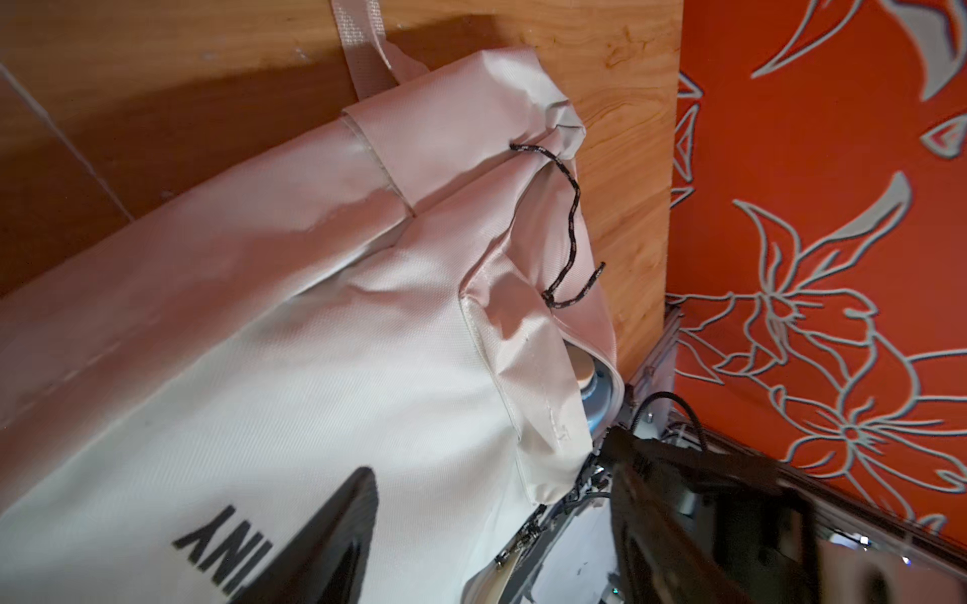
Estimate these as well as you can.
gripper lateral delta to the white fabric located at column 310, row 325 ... left by 8 cm
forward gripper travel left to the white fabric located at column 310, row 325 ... 6 cm
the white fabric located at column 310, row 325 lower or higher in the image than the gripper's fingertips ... higher
